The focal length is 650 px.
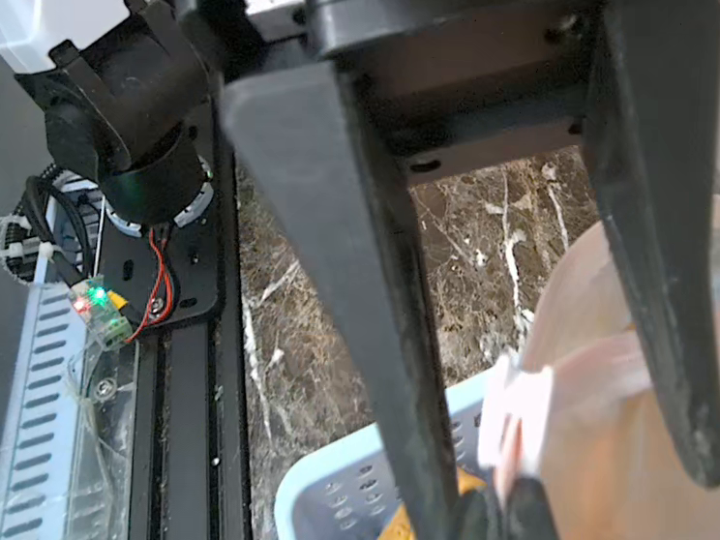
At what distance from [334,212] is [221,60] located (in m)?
0.041

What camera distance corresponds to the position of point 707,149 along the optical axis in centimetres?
9.7

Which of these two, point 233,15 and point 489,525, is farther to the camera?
point 233,15

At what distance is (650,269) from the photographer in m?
0.105

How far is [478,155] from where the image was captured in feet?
0.501

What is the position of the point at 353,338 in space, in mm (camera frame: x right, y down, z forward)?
(0, 9, 110)

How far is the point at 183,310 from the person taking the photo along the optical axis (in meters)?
0.458

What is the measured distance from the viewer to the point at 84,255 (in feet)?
1.613

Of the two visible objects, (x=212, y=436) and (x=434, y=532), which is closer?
(x=434, y=532)

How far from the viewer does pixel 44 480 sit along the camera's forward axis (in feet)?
1.387

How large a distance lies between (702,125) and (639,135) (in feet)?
0.035

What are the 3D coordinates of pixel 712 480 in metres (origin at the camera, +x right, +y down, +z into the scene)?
(0.058, 0.032, 0.103)

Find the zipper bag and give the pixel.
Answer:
[681, 537]

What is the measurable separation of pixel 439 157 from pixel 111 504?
1.059ft

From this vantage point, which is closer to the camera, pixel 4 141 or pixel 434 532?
pixel 434 532

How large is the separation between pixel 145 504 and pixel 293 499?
13.1 cm

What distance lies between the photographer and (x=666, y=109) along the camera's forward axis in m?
0.098

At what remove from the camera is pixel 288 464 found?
405 mm
